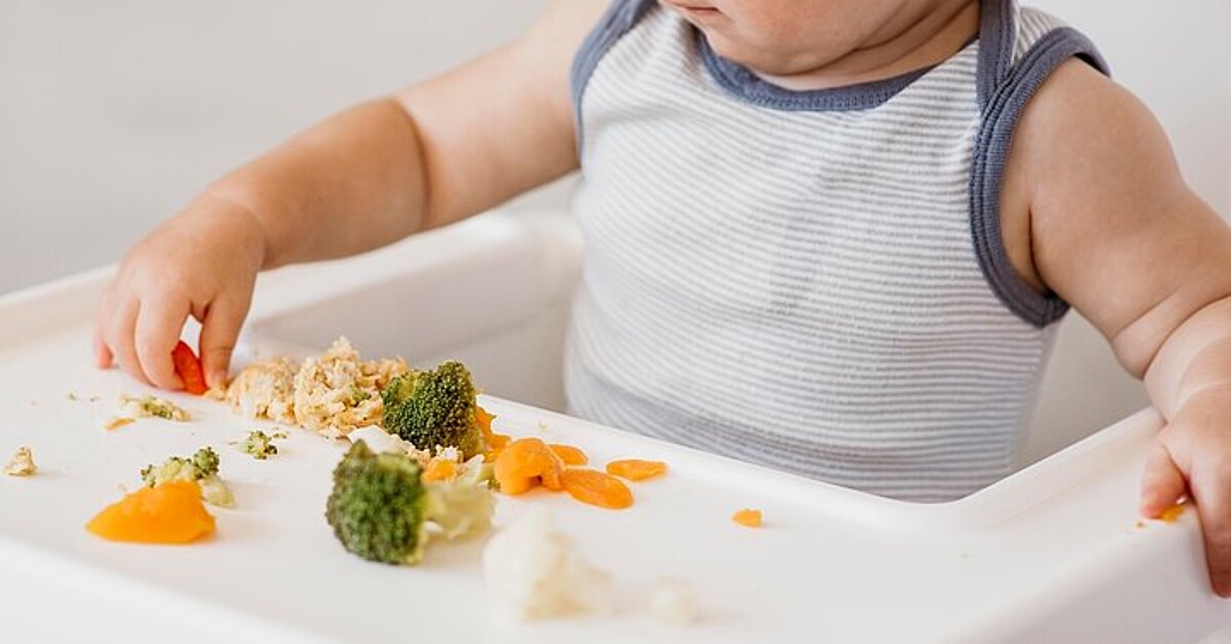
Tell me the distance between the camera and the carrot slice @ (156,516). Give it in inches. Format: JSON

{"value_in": 41.9}

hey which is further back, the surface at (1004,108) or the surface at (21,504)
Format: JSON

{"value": "surface at (1004,108)"}

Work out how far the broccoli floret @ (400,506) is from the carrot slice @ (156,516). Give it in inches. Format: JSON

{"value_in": 3.8}

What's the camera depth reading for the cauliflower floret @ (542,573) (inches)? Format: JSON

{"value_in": 39.5}

